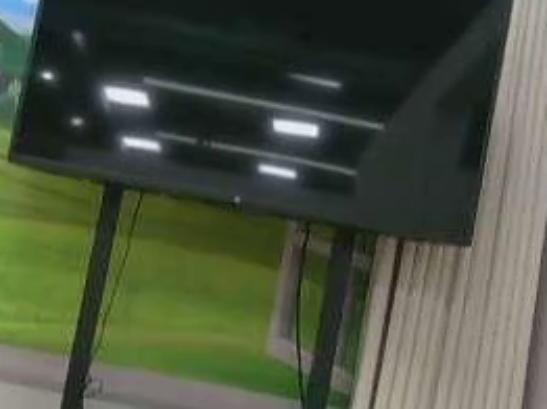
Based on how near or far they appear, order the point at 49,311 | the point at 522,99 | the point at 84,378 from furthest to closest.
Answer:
the point at 522,99 > the point at 49,311 > the point at 84,378

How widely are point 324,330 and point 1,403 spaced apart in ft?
2.47

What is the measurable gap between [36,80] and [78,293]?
1.628ft

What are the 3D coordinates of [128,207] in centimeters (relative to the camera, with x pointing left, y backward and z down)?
(34.2, -191.6, 0.7)

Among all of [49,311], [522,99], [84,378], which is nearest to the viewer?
[84,378]

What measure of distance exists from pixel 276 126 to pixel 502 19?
51.2 centimetres

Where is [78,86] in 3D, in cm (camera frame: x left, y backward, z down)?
(40.6, -170.1, -24.4)

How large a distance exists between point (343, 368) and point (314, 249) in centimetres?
28.7

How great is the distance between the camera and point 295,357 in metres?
1.92

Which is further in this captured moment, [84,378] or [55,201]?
[55,201]

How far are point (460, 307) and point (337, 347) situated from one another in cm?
28.6

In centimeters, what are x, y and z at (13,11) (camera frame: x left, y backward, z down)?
(62.4, -196.1, -46.4)

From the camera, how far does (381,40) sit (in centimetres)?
180.3

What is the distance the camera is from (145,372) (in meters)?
1.85

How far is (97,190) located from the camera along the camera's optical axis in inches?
75.28

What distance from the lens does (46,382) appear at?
1.80 meters

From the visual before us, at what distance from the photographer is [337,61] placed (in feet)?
5.85

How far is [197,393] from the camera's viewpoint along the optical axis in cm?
186.2

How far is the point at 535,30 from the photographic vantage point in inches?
79.81

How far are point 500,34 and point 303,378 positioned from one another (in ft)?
2.77

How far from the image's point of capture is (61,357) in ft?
5.98

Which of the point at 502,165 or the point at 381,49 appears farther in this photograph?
the point at 502,165
